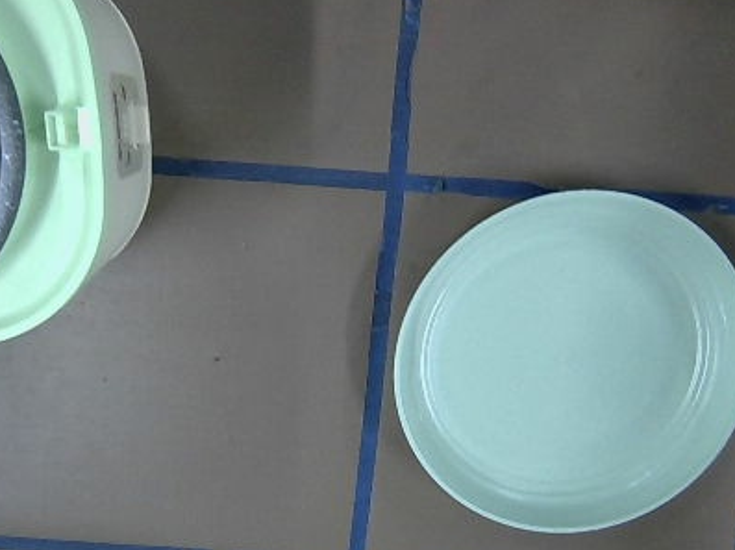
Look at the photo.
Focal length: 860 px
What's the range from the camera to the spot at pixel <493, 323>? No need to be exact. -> Approximately 49 centimeters.
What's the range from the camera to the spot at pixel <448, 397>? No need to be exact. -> Approximately 50 centimeters.
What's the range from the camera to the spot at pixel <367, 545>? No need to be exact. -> Approximately 53 centimeters.
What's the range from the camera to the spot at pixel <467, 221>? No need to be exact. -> Approximately 49 centimeters.
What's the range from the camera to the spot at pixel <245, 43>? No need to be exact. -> Approximately 46 centimeters.
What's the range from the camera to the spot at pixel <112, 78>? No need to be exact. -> Approximately 34 centimeters.
